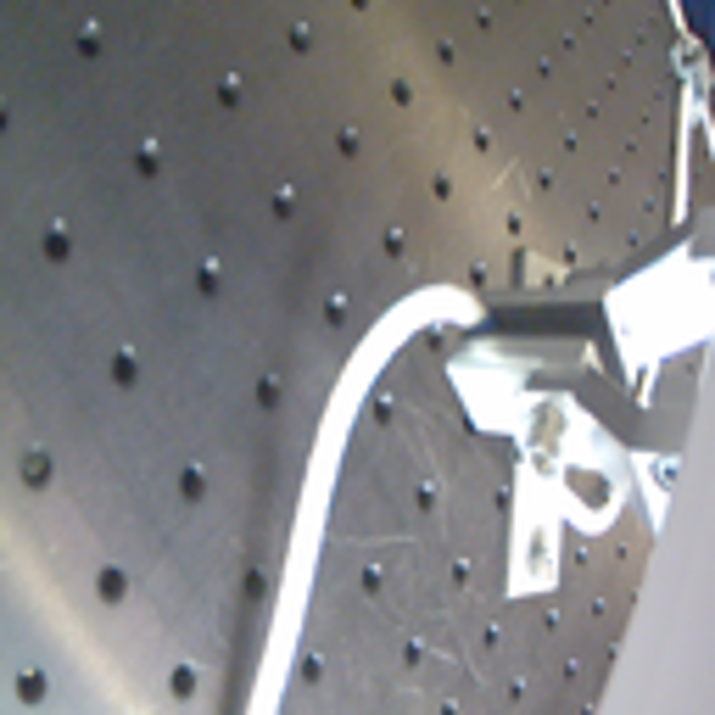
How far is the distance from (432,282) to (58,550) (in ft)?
0.374

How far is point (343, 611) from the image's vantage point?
14.9cm

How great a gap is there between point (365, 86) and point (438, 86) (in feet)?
0.096

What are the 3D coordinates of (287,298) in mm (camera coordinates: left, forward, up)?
(16, 142, 10)

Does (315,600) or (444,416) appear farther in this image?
(444,416)

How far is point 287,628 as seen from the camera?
0.124 metres

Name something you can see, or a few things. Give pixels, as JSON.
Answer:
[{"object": "cable", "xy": [337, 460]}]

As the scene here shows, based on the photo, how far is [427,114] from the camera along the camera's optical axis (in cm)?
17.1

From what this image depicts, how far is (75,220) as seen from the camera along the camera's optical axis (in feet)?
0.369

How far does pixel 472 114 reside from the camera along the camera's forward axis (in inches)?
7.21

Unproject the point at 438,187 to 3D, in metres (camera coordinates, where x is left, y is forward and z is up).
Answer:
(-0.027, 0.178, 0.039)

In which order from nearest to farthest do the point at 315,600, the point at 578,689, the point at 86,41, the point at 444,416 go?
the point at 86,41, the point at 315,600, the point at 444,416, the point at 578,689

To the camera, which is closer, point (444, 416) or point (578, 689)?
point (444, 416)

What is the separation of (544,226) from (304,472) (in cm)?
11.7

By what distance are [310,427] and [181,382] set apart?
3.4 cm

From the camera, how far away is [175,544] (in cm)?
12.4

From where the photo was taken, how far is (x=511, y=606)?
0.188 m

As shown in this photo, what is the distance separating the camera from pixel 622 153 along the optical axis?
0.244m
